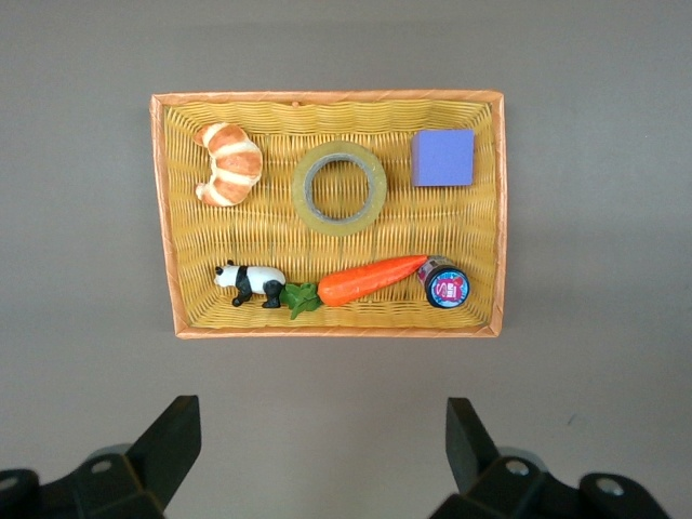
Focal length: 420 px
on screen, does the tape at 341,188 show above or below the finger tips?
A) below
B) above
B
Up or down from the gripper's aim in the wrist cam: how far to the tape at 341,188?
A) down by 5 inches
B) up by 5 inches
B
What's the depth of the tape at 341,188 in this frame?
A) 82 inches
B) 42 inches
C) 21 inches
C
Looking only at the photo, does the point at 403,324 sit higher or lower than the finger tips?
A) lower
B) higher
B
